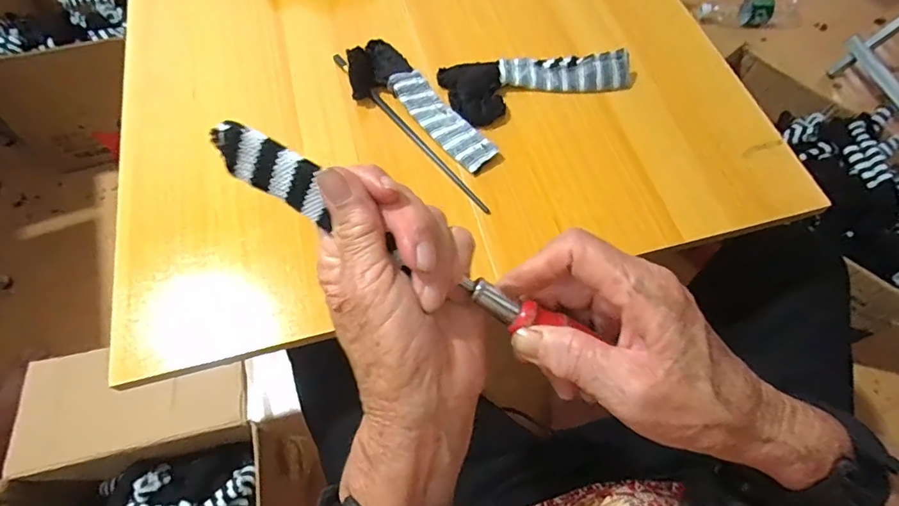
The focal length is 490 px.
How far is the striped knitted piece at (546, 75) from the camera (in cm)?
47.4
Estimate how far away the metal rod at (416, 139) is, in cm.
45.7
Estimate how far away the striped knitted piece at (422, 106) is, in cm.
45.5
